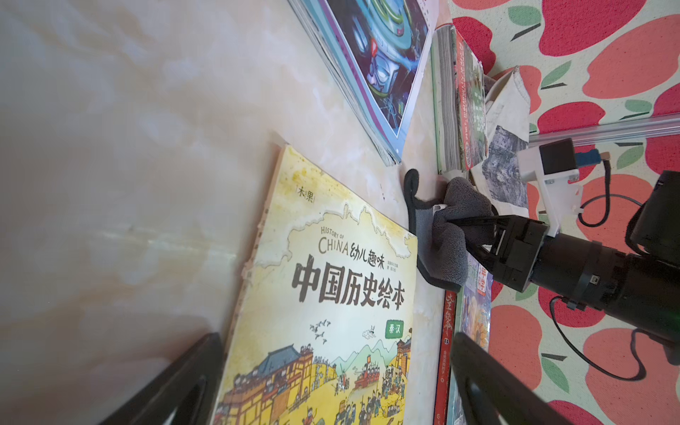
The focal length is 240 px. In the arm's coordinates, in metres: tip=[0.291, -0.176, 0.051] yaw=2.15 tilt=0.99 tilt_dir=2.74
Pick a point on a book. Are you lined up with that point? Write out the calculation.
Book: pixel (317, 365)
Going straight down, the gripper lands at: (277, 318)
Gap right in the picture ~ 0.027 m
Gap up in the picture ~ -0.033 m
Picture right, in the arm's axes = (cos(yaw), sin(yaw)) = (cos(2.15), sin(2.15)) = (-0.547, 0.837)
Picture up, in the arm's axes = (-sin(yaw), cos(yaw)) = (-0.837, -0.547)
Move = gap right * picture right + gap up * picture up = 0.027 * (-0.547, 0.837) + (-0.033) * (-0.837, -0.547) = (0.013, 0.041) m
New position = tip + move = (0.291, -0.176) + (0.013, 0.041) = (0.304, -0.135) m
Length of the move = sqrt(0.013**2 + 0.041**2) = 0.043 m
Lined up (within 0.02 m)? 0.043 >= 0.02, so no
